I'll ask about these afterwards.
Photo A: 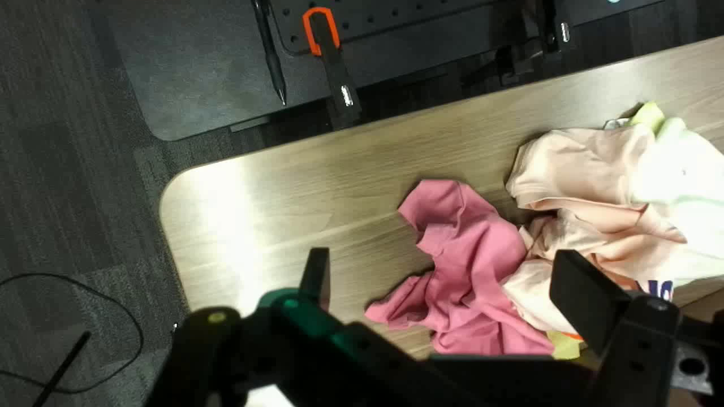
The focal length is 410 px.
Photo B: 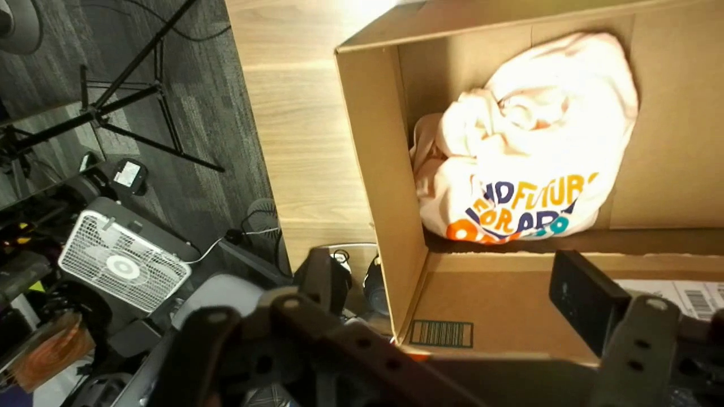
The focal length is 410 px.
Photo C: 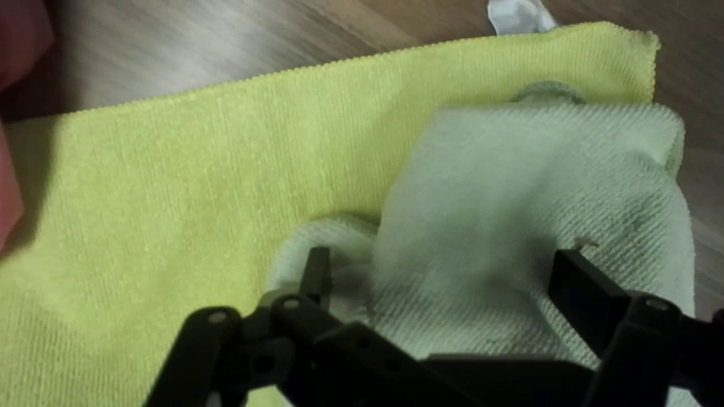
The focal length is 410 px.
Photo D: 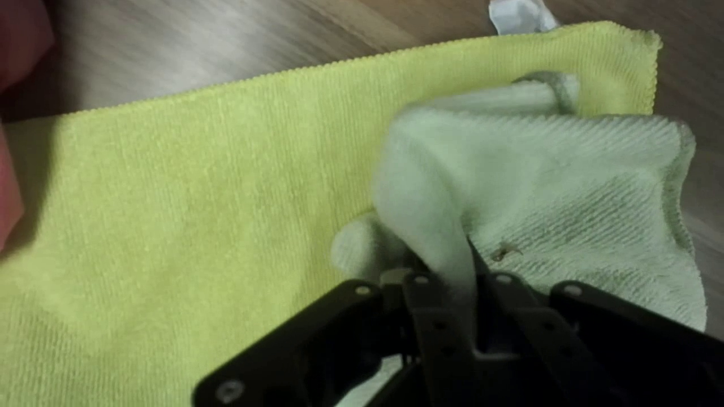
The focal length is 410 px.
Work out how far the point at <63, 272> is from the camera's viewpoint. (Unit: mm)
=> Around 171 mm
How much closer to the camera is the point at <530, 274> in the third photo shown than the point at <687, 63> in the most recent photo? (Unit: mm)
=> 28 mm
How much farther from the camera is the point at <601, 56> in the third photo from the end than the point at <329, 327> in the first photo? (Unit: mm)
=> 400 mm
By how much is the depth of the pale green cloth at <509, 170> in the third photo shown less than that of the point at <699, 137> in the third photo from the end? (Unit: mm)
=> 388 mm
